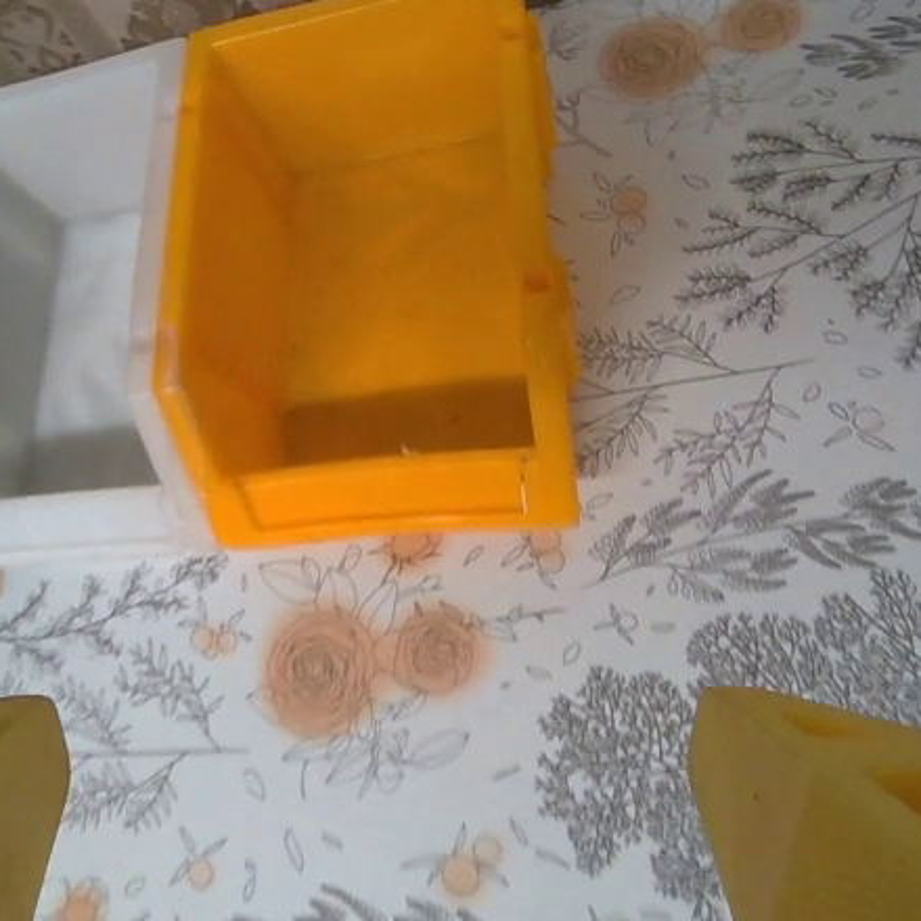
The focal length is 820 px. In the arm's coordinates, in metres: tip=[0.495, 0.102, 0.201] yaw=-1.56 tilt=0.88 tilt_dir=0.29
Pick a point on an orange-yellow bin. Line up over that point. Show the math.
Orange-yellow bin: at (365, 361)
Spot straight below the gripper: (565, 746)
Offset right in the picture ≈ -0.059 m
Offset up in the picture ≈ 0.140 m
Picture right, in the arm's axes = (cos(yaw), sin(yaw)) = (cos(-1.56), sin(-1.56)) = (0.011, -1.000)
Picture up, in the arm's axes = (-sin(yaw), cos(yaw)) = (1.000, 0.011)
Move = offset right × picture right + offset up × picture up = -0.059 × (0.011, -1.000) + 0.140 × (1.000, 0.011) = (0.139, 0.061) m
Target = tip + move = (0.495, 0.102) + (0.139, 0.061) = (0.634, 0.163) m
Length of the move = √(0.139² + 0.061²) = 0.152 m
Already lined up (within 0.02 m)? 0.152 ≥ 0.02, so no
